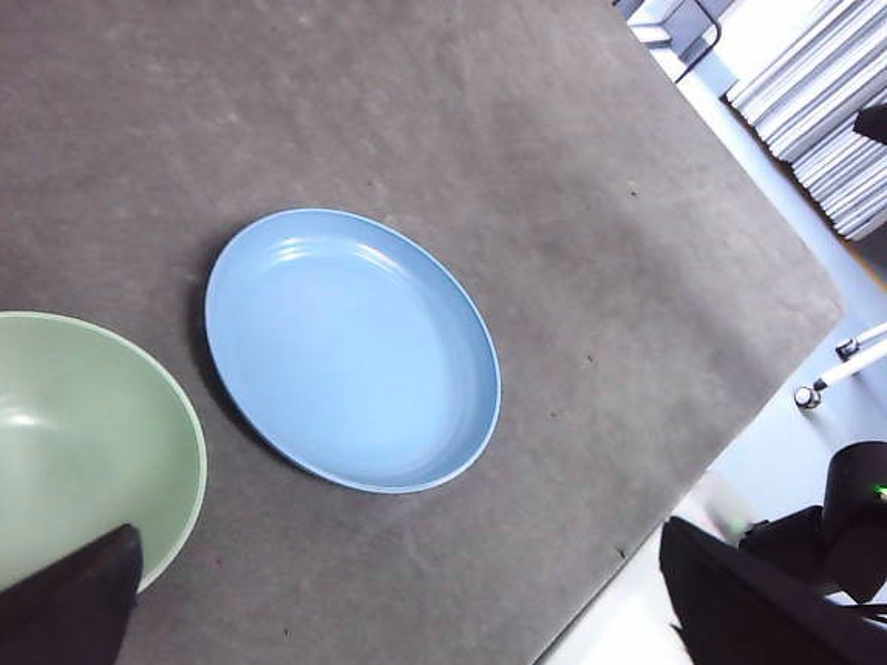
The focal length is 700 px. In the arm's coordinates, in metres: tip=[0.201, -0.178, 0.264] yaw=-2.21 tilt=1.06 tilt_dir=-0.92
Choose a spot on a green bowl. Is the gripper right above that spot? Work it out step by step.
Green bowl: at (50, 436)
Going straight down, the gripper lands: below the image
Error right in the image ≈ -0.077 m
Error up in the image ≈ 0.129 m
Image right, in the arm's axes = (cos(yaw), sin(yaw)) = (cos(-2.21), sin(-2.21)) = (-0.597, -0.803)
Image up, in the arm's axes = (-sin(yaw), cos(yaw)) = (0.803, -0.597)
Move = error right × image right + error up × image up = -0.077 × (-0.597, -0.803) + 0.129 × (0.803, -0.597) = (0.150, -0.015) m
Goal = tip + move = (0.201, -0.178) + (0.150, -0.015) = (0.351, -0.193) m
Length of the move = √(0.150² + (-0.015)²) = 0.151 m
Lined up (within 0.02 m)? 0.151 ≥ 0.02, so no
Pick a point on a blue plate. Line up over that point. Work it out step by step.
Blue plate: at (353, 348)
Going straight down, the gripper lands: below the image
Error right in the image ≈ 0.074 m
Error up in the image ≈ 0.229 m
Image right, in the arm's axes = (cos(yaw), sin(yaw)) = (cos(-2.21), sin(-2.21)) = (-0.597, -0.803)
Image up, in the arm's axes = (-sin(yaw), cos(yaw)) = (0.803, -0.597)
Move = error right × image right + error up × image up = 0.074 × (-0.597, -0.803) + 0.229 × (0.803, -0.597) = (0.140, -0.196) m
Goal = tip + move = (0.201, -0.178) + (0.140, -0.196) = (0.341, -0.374) m
Length of the move = √(0.140² + (-0.196)²) = 0.241 m
Already lined up (within 0.02 m)? 0.241 ≥ 0.02, so no
